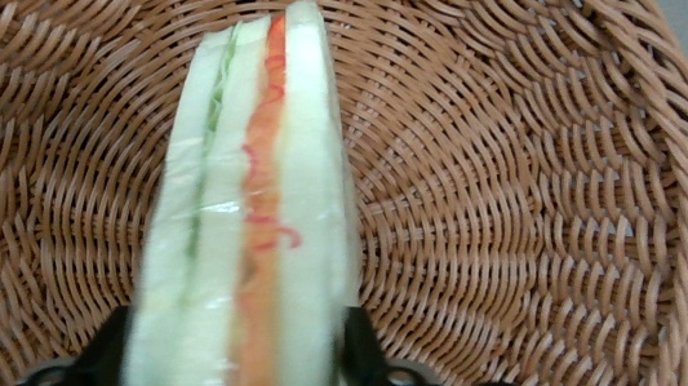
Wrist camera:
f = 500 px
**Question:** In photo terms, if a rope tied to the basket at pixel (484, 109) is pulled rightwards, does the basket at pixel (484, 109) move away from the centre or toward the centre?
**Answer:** Away from the centre

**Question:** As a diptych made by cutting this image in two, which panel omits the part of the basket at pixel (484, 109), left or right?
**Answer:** Left

